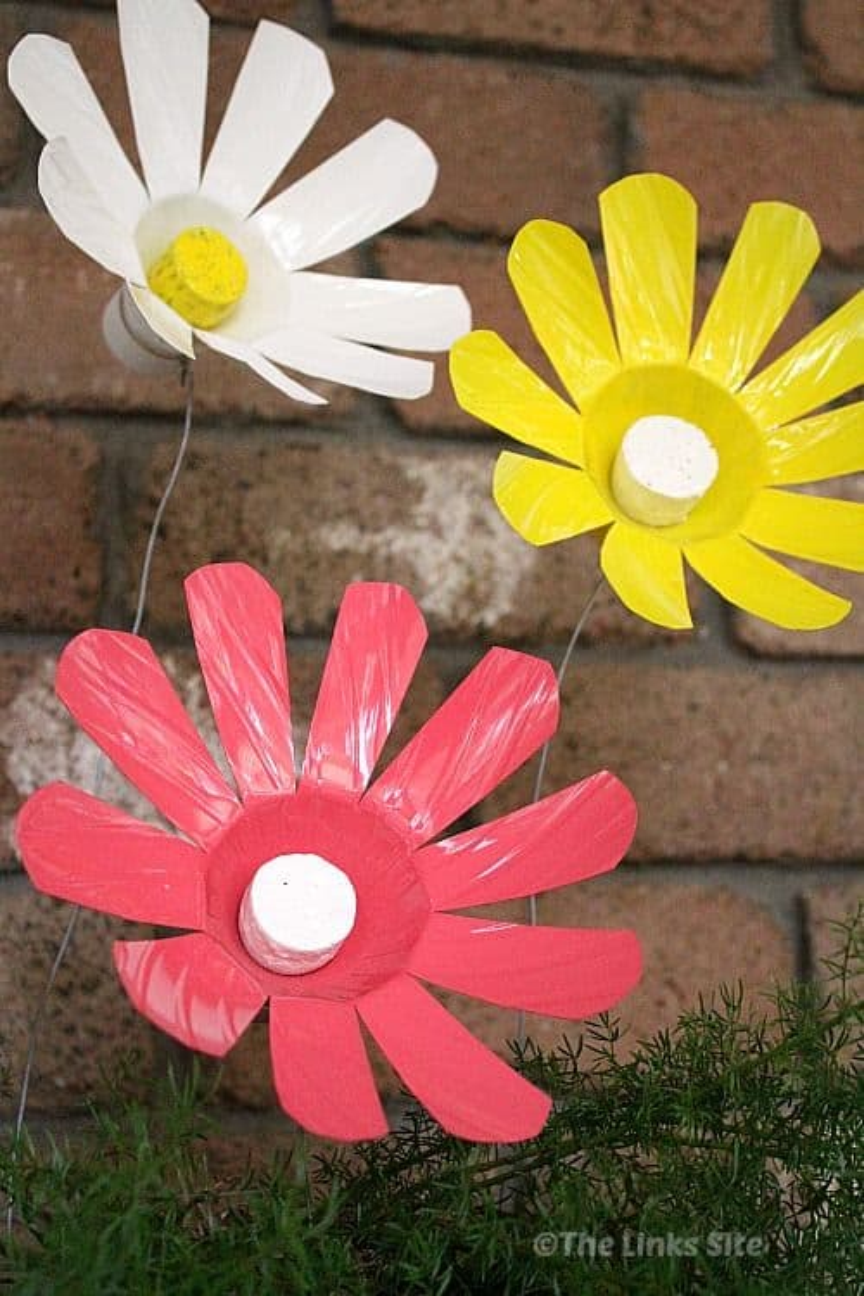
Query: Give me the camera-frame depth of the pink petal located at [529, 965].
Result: About 0.569 m from the camera.
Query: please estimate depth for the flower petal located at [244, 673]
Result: Somewhere near 0.599 m.
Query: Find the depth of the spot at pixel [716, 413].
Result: Estimated at 0.634 m.
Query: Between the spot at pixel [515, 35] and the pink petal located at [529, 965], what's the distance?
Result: Roughly 0.313 m in a straight line.
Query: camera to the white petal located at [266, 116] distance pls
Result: Close to 0.645 m.
